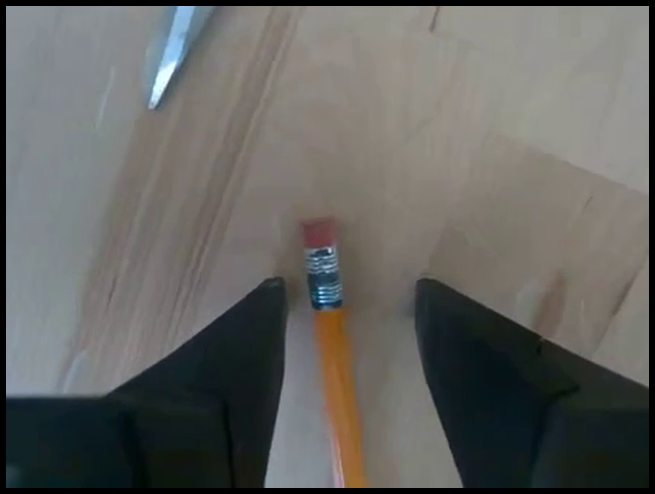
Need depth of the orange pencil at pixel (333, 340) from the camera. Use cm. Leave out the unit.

10.5

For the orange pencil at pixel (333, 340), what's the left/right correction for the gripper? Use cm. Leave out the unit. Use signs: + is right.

-0.4

